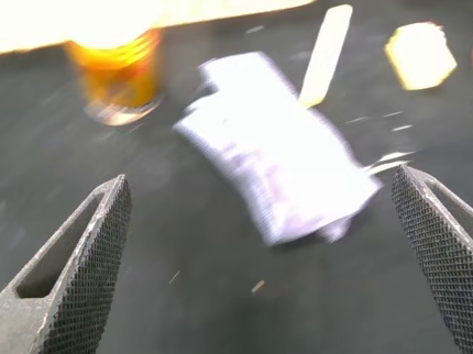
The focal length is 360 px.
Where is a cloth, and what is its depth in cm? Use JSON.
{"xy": [277, 150], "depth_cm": 30.8}
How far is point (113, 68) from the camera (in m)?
0.267
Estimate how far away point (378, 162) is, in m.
0.347
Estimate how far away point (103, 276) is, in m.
0.098
